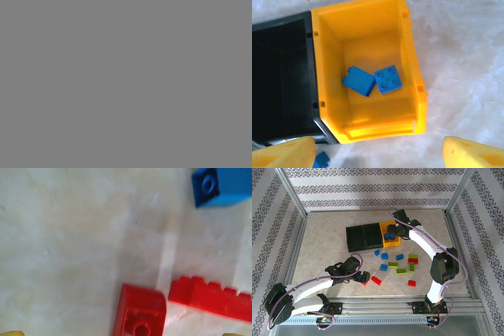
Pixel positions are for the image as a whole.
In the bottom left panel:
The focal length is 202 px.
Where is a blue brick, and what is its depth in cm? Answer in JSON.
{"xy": [224, 181], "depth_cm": 15.4}
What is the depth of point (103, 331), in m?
0.156
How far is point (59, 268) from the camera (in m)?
0.148
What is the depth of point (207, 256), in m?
0.184
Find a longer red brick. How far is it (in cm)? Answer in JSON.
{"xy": [214, 299], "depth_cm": 14.8}
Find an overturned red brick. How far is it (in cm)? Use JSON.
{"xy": [137, 327], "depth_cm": 14.6}
